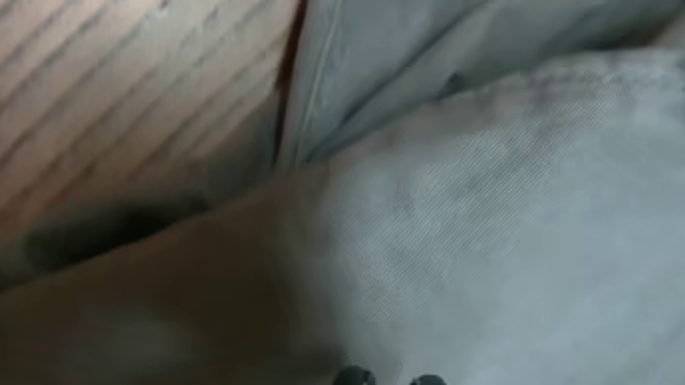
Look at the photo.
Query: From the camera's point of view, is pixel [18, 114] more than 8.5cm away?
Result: yep
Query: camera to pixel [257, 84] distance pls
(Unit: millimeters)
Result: 165mm
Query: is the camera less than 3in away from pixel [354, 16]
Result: nope
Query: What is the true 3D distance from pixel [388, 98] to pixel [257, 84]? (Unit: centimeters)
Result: 3.3cm
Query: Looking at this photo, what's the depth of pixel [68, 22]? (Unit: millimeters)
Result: 152mm
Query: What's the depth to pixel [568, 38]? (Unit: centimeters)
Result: 17.1cm
